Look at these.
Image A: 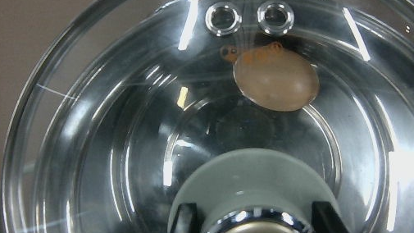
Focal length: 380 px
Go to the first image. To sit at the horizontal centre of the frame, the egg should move left.
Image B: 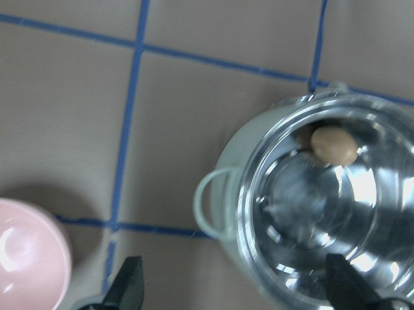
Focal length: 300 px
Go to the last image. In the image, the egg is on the right.
